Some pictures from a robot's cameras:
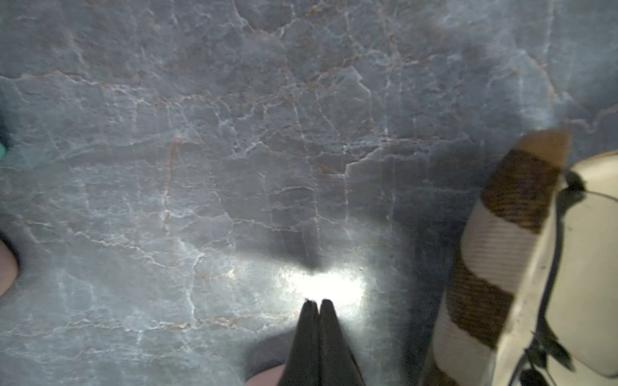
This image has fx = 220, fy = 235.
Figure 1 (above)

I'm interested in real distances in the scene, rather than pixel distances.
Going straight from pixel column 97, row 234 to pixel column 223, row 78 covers 9.7 centimeters.
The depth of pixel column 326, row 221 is 10.4 centimeters.
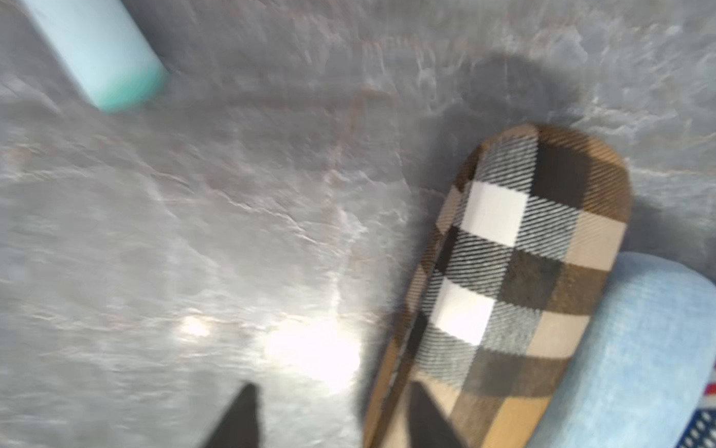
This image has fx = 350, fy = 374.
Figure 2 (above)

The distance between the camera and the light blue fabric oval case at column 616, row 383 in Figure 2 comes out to 14.0 centimeters.
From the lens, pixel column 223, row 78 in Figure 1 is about 9.0 centimeters away.
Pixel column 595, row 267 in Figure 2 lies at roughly 12.8 centimeters from the camera.
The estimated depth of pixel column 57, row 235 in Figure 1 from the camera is 10.9 centimeters.
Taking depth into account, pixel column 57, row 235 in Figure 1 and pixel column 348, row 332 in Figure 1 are 15.7 centimeters apart.
